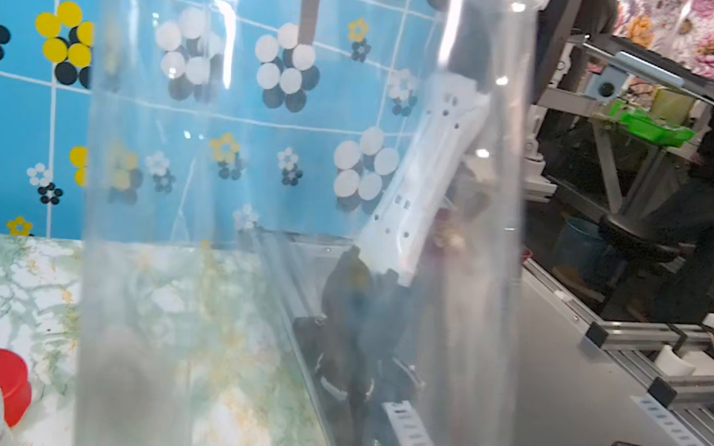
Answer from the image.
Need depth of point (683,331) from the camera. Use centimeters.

86.1

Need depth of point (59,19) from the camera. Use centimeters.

56.5

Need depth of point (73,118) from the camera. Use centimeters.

62.4

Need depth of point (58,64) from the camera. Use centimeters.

58.6

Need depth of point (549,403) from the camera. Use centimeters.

68.9

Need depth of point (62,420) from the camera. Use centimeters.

40.9

